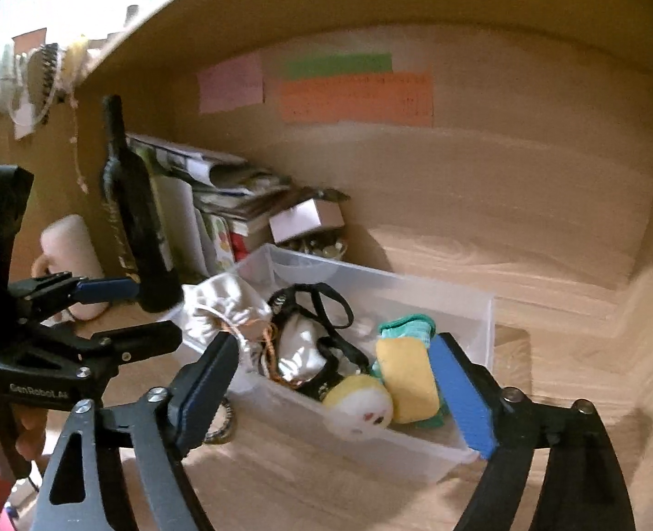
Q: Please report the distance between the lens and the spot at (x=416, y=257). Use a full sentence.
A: The distance between the camera and the spot at (x=416, y=257) comes out to 36.7 centimetres.
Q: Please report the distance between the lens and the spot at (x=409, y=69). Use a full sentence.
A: The distance between the camera and the spot at (x=409, y=69) comes out to 25.5 centimetres.
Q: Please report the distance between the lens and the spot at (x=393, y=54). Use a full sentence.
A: The distance between the camera and the spot at (x=393, y=54) comes out to 25.3 centimetres.
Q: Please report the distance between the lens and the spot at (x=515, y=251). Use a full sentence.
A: The distance between the camera and the spot at (x=515, y=251) comes out to 29.7 centimetres.
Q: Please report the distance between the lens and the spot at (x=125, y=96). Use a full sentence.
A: The distance between the camera and the spot at (x=125, y=96) comes out to 33.0 centimetres.
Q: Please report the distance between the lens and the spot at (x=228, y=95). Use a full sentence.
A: The distance between the camera and the spot at (x=228, y=95) comes out to 37.6 centimetres.
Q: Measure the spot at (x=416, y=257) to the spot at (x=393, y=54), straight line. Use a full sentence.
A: The spot at (x=393, y=54) lies at a distance from the spot at (x=416, y=257) of about 26.2 centimetres.
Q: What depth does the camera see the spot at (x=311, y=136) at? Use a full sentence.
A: The spot at (x=311, y=136) sits 35.5 centimetres from the camera.
